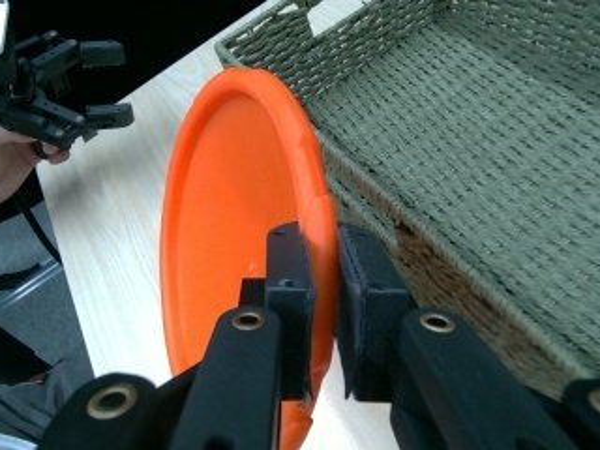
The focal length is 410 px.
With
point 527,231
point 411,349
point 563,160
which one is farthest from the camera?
point 563,160

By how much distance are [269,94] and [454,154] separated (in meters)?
0.273

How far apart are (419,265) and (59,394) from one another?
426 millimetres

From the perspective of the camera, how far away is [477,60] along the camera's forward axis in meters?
0.407

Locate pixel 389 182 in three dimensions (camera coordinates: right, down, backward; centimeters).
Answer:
(7.8, -3.7, -36.2)

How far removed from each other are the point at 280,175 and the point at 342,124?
26.2cm

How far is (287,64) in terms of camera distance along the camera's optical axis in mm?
390

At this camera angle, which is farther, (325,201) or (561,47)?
(561,47)

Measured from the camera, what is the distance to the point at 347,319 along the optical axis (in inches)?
3.29

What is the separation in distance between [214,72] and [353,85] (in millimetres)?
202

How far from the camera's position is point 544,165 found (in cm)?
33.3

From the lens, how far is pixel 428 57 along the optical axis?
0.428 meters

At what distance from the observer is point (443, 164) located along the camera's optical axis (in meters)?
0.358

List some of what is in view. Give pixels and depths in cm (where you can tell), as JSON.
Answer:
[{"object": "plate", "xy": [242, 225]}, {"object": "basket", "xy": [516, 149], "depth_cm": 34.7}]

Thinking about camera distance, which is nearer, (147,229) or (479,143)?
(479,143)

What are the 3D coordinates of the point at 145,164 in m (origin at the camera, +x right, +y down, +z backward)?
(-0.184, -0.073, -0.475)

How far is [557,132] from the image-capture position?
13.56 inches

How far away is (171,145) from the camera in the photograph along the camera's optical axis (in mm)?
479
